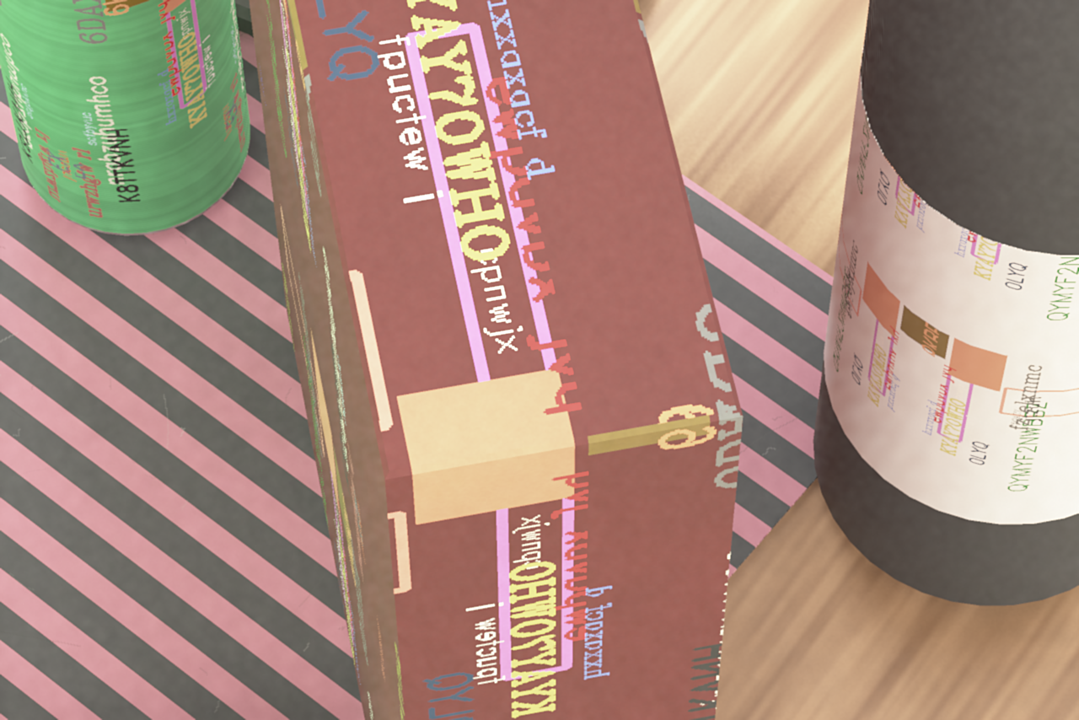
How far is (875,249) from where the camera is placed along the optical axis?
2.450ft

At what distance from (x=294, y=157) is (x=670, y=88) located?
0.244 meters

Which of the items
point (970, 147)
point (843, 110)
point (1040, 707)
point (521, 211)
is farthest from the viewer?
point (843, 110)

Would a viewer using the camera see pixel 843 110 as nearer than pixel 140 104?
No

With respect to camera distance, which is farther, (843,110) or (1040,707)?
(843,110)

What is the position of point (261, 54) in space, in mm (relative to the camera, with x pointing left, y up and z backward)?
(54, 59, -749)

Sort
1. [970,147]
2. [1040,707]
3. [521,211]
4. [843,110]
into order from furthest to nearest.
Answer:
[843,110], [1040,707], [970,147], [521,211]

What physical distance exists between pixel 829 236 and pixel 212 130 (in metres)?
0.143

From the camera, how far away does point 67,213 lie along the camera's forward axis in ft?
2.888

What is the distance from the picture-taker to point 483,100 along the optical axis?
582 millimetres

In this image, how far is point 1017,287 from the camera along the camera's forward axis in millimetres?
721

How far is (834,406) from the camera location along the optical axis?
817 mm

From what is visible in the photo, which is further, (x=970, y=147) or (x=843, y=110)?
(x=843, y=110)

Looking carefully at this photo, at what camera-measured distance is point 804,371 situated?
869 mm

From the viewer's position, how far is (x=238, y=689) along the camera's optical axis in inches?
32.73

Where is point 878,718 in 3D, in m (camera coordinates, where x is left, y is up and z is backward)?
(-0.073, -0.077, -0.829)

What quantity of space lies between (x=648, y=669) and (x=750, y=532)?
223 millimetres

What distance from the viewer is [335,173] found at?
0.576 meters

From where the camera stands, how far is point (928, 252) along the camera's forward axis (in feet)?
2.385

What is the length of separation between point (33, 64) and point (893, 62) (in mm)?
217

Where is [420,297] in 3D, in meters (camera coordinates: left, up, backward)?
(0.017, 0.009, -0.565)

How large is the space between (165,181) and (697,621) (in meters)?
0.283

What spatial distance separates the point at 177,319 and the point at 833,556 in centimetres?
15.7
